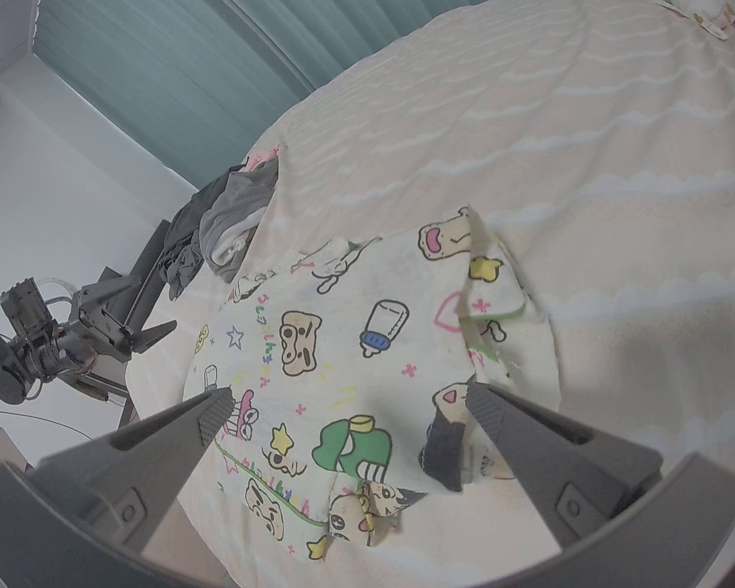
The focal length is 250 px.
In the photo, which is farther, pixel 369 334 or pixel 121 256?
pixel 121 256

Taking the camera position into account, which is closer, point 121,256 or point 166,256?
point 166,256

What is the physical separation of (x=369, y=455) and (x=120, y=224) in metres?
2.60

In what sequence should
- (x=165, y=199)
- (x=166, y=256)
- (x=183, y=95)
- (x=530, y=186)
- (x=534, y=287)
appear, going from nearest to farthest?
1. (x=534, y=287)
2. (x=530, y=186)
3. (x=166, y=256)
4. (x=183, y=95)
5. (x=165, y=199)

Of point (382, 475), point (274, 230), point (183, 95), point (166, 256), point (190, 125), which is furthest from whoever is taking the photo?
point (190, 125)

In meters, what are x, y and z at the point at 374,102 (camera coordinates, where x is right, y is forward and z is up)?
(0.023, 0.431, 0.398)

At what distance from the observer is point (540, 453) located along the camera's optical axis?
0.05 meters

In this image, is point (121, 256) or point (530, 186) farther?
point (121, 256)

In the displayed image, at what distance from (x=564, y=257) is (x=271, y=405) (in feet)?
0.73

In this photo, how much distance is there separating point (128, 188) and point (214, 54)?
1.42 metres

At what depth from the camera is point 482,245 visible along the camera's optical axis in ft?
0.39

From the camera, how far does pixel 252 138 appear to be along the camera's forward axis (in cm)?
151.8

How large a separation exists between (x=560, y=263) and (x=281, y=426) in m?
0.21

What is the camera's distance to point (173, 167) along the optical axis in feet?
5.69

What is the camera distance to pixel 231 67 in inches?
39.21

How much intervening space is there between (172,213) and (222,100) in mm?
1203

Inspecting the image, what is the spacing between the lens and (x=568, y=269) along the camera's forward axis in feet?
0.42

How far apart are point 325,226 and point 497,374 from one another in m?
0.25

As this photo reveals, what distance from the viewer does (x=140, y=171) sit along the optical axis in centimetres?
152.2

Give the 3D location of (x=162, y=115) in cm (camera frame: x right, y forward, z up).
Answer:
(-158.6, 124.1, 137.0)

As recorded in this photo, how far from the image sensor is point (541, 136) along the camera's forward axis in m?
0.17

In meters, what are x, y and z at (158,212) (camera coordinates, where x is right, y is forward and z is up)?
(-1.915, 1.731, 0.715)

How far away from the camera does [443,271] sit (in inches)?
4.87
